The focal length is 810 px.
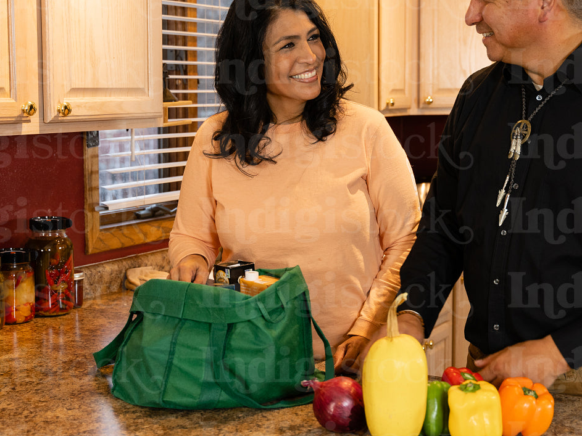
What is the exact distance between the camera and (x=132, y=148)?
2.58 metres

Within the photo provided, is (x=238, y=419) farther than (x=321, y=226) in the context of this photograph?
No

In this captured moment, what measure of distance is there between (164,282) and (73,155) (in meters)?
1.13

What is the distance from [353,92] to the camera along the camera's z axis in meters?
3.04

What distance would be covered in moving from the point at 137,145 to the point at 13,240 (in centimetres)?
56

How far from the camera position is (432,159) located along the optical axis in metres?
3.97

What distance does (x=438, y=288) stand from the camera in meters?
1.64

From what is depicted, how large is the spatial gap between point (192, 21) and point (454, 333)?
159 centimetres

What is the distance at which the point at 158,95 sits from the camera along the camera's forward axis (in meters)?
2.15

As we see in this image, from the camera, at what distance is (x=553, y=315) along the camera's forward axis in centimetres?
150

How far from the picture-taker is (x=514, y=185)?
1536 mm

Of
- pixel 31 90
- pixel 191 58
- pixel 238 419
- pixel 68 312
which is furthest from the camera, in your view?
pixel 191 58

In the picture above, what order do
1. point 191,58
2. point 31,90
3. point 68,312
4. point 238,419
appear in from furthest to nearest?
point 191,58, point 68,312, point 31,90, point 238,419

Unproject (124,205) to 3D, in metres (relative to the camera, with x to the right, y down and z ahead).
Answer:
(-0.53, -0.04, 2.59)

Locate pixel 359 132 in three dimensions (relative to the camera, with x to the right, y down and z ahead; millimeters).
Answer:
(160, -200, 1869)

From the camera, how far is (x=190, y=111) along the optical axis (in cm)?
282

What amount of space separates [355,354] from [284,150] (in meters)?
0.50

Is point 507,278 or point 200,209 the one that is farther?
point 200,209

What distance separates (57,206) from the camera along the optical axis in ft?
7.89

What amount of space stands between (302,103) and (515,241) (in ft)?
2.11

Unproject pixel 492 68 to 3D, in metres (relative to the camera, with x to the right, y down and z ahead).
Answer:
(0.42, -0.31, 1.66)

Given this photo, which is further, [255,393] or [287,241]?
[287,241]

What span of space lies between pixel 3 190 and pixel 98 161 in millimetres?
336
